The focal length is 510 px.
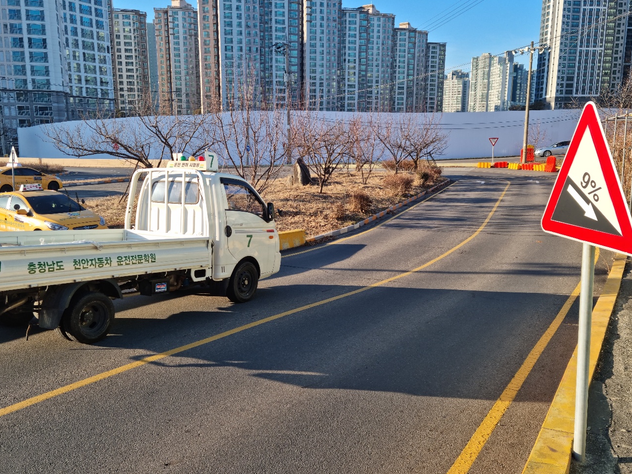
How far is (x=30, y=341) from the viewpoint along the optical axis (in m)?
6.78

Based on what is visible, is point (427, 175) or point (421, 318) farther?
point (427, 175)

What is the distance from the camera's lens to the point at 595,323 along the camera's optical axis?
6988mm

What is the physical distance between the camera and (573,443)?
3.89 metres

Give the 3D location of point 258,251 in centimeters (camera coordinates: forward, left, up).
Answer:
(931, 106, -27)

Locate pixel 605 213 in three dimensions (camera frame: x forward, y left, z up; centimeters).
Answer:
(323, -185, 15)

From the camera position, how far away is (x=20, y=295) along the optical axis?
606 centimetres

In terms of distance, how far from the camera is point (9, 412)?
16.0 feet

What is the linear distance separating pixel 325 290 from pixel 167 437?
5.71 m

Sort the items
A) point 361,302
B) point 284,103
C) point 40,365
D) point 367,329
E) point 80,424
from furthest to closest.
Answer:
point 284,103 → point 361,302 → point 367,329 → point 40,365 → point 80,424

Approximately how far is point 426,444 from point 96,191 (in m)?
28.9

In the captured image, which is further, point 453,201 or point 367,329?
point 453,201

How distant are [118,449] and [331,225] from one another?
13.8 metres

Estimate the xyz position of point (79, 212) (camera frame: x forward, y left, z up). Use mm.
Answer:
(14363, 6671, 683)

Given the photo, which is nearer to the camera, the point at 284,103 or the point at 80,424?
the point at 80,424

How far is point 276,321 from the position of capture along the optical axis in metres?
7.80

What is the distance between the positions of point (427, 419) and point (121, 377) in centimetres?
333

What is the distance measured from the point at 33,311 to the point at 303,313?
3828 millimetres

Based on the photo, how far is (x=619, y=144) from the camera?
88.2ft

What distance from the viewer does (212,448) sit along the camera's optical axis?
4280 mm

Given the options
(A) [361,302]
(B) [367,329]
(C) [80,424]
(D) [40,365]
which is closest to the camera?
(C) [80,424]

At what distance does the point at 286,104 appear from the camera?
25.9m

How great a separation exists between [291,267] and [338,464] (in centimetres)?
829
